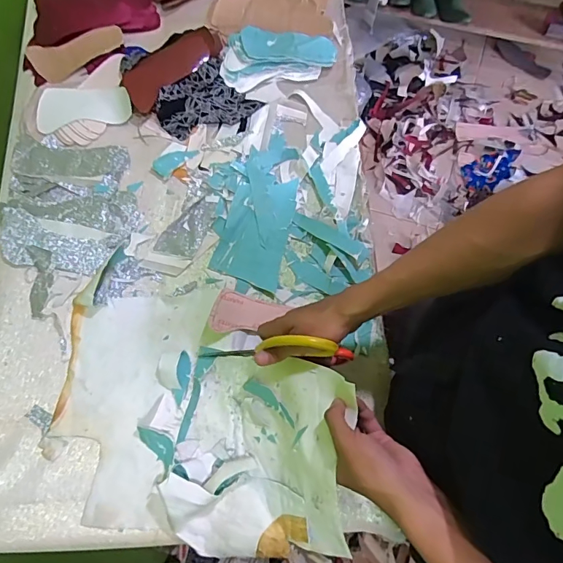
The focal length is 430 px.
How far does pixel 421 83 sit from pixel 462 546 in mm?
1661

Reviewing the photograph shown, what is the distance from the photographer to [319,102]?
76.3 centimetres

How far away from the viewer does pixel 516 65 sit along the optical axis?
1.718 meters

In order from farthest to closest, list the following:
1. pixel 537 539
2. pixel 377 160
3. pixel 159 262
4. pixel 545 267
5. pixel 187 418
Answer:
1. pixel 377 160
2. pixel 159 262
3. pixel 187 418
4. pixel 545 267
5. pixel 537 539

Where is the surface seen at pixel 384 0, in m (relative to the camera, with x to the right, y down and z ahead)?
(0.360, -0.981, 1.508)

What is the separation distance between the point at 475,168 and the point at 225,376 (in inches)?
54.16

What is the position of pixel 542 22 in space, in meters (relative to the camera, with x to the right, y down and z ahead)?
(0.882, -0.875, 1.463)

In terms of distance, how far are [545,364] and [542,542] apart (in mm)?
112

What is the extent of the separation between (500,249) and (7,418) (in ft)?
2.148

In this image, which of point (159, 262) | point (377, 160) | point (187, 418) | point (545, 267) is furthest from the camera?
point (377, 160)

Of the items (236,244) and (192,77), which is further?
(192,77)

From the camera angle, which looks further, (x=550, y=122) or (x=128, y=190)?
(x=550, y=122)

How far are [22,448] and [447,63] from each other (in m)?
1.858

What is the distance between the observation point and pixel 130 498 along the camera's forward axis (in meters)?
0.567

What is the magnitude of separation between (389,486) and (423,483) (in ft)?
0.109

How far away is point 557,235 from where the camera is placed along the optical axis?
0.368m

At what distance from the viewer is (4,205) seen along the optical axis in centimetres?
67.2

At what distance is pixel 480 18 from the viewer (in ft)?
4.942

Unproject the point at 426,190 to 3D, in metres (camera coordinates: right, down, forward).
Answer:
(0.526, -0.328, 1.562)

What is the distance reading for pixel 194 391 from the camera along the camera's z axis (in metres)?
0.607

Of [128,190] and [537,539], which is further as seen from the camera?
[128,190]

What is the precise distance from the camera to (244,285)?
671mm

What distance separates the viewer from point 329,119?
0.756 metres
